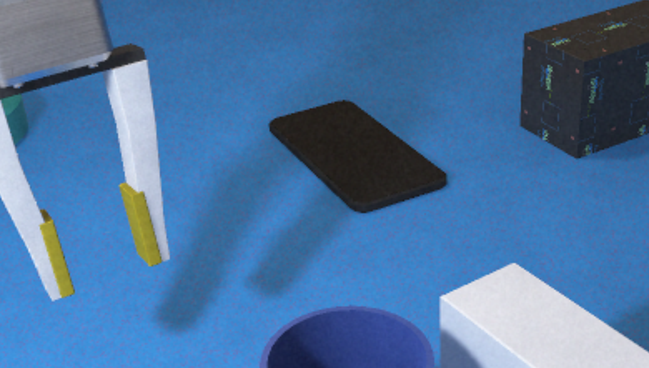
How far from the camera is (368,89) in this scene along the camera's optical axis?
0.83 meters

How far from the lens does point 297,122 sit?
769mm

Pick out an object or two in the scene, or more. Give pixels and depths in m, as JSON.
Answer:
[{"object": "phone", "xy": [356, 155], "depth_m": 0.714}, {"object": "box", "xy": [613, 75], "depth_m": 0.685}]

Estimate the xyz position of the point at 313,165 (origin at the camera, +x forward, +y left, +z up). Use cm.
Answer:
(70.6, 0.8, 1.4)

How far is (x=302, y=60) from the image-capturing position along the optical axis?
0.90 m

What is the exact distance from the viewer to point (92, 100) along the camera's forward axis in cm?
85.1

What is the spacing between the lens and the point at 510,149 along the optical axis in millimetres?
725

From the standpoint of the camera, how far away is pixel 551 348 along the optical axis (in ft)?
1.29

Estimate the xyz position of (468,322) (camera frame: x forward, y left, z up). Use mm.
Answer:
(415, -63, -60)

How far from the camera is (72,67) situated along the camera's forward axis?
424mm

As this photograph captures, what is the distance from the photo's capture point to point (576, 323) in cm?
40.5
